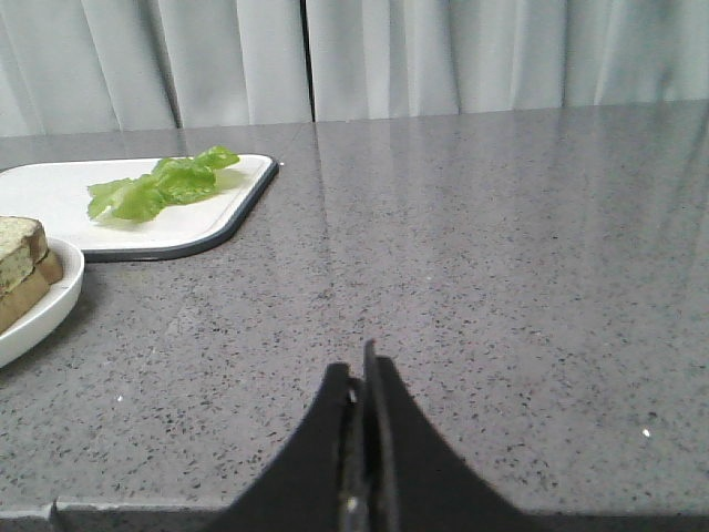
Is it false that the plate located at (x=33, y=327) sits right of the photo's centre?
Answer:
yes
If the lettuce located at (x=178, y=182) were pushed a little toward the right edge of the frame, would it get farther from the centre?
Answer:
no
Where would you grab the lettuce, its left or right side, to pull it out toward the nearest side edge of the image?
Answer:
left
